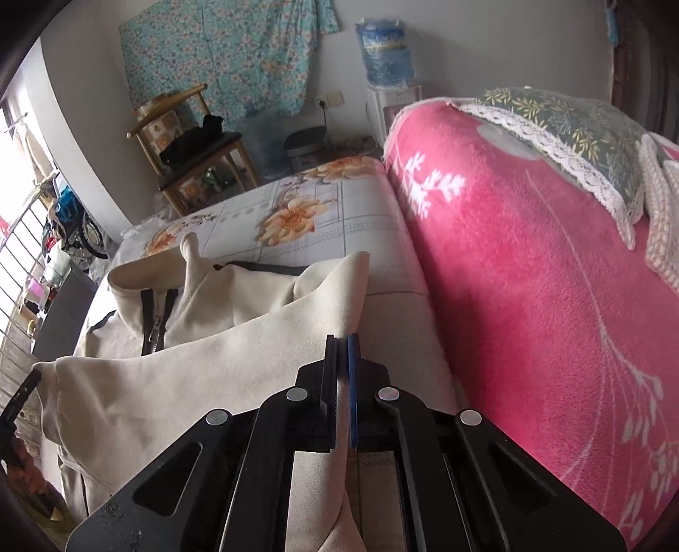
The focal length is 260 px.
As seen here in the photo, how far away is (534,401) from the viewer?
11.2 cm

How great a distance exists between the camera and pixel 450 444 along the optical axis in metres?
0.064

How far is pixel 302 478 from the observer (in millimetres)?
103

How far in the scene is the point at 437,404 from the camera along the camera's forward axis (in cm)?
13.9

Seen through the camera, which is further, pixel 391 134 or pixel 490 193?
pixel 391 134

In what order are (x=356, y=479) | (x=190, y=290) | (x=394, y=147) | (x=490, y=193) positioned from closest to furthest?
1. (x=356, y=479)
2. (x=490, y=193)
3. (x=190, y=290)
4. (x=394, y=147)

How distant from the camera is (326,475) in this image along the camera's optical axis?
102 millimetres

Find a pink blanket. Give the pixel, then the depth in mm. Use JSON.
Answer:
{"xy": [531, 276], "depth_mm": 145}

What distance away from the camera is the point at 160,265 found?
26.0cm

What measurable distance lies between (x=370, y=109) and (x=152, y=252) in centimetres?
142.1

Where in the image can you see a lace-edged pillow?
(565, 128)

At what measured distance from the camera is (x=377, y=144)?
143.4 cm

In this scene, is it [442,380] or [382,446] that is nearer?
[382,446]

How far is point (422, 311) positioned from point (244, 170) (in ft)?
4.856

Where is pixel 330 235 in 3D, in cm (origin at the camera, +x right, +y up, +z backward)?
(-1.6, 4.2, -25.6)

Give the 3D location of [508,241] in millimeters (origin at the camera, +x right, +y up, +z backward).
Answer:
(120, 27, -166)

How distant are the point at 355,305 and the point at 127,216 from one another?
1613mm

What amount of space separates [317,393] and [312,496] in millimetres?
71

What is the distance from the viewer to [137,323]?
0.779 feet
